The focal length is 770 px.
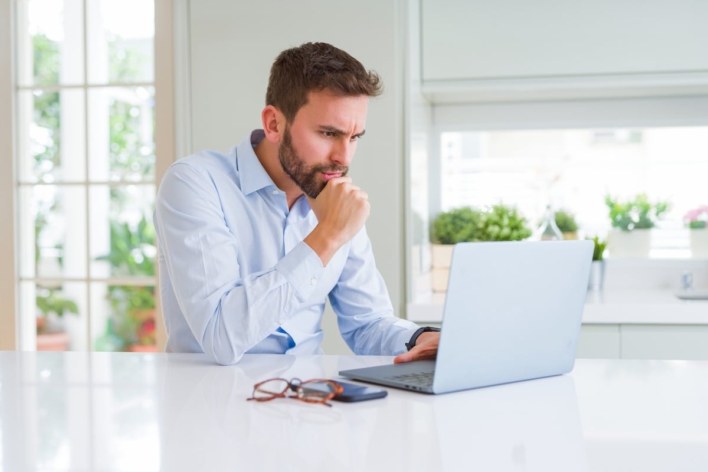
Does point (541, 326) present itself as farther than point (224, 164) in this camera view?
No

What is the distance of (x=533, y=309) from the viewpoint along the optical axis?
121 cm

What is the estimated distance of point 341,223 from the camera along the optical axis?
1.56 m

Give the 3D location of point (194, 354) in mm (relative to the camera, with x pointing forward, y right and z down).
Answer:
(1598, -330, 244)

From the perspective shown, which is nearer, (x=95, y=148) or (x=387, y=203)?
(x=387, y=203)

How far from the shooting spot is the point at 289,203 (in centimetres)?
189

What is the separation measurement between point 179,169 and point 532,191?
6.88 ft

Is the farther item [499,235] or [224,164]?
[499,235]

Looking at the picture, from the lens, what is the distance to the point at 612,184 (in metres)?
3.38

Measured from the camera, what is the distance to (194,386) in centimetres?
123

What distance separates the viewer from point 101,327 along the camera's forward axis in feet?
22.8

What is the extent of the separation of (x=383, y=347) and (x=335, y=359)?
0.97 feet

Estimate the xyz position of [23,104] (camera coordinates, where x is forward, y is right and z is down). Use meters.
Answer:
(3.16, -1.35, -0.54)

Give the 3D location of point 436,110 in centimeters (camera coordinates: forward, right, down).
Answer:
(340, 36, -55)

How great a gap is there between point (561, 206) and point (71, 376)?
2.52 m

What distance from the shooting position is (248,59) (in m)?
2.86

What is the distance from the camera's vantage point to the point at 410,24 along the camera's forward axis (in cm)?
279

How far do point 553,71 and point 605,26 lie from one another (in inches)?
9.4

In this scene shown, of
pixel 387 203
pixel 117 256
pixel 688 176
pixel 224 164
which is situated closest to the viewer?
pixel 224 164

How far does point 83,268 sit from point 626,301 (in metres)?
5.76

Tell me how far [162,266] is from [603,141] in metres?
2.24

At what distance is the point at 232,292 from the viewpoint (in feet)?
4.88

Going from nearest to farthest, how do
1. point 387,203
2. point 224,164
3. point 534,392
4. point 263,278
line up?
1. point 534,392
2. point 263,278
3. point 224,164
4. point 387,203
